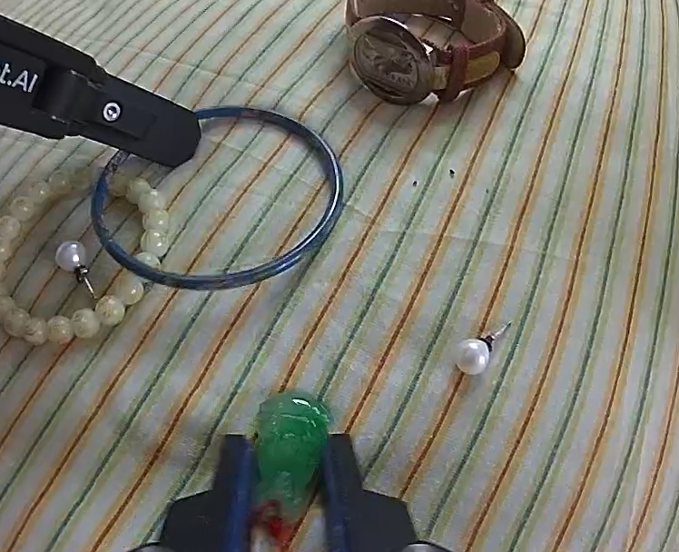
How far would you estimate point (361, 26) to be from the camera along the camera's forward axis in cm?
16.6

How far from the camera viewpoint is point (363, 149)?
16.2 centimetres

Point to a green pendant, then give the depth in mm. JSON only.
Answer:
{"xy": [292, 429], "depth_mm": 114}

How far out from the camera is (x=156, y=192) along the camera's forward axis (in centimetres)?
15.2

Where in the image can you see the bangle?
[210,282]

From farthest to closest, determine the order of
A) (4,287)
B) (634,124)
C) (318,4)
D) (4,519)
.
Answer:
1. (318,4)
2. (634,124)
3. (4,287)
4. (4,519)

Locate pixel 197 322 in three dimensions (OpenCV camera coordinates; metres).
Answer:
(-0.035, 0.011, 0.135)

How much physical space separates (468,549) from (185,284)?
0.306 feet

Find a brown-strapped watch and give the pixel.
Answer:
(426, 39)

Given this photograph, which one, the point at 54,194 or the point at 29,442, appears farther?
the point at 54,194

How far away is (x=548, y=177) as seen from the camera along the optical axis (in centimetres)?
15.6

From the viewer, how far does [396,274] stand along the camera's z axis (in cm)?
14.1

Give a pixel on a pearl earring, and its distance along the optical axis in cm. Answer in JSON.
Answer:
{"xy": [69, 253], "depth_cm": 14.0}

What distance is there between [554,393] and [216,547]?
85mm

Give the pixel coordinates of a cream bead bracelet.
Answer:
(25, 320)

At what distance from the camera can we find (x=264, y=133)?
0.544 feet

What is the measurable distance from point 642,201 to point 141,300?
14.8 cm

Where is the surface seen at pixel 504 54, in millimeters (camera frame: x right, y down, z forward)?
(56, -75, 173)

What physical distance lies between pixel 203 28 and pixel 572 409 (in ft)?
0.596

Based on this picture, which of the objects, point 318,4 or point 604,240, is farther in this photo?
point 318,4

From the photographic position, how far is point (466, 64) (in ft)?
0.531

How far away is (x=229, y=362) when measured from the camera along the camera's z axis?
0.426ft
